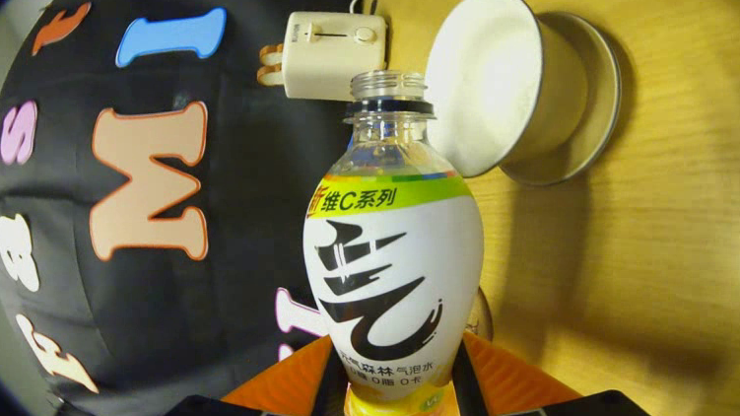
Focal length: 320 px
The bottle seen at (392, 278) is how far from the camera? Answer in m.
0.077 m
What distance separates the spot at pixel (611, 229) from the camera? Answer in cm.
9.4 cm
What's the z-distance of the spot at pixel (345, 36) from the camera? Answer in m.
0.389 m
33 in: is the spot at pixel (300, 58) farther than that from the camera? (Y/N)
N
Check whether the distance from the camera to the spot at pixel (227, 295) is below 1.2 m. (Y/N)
Y
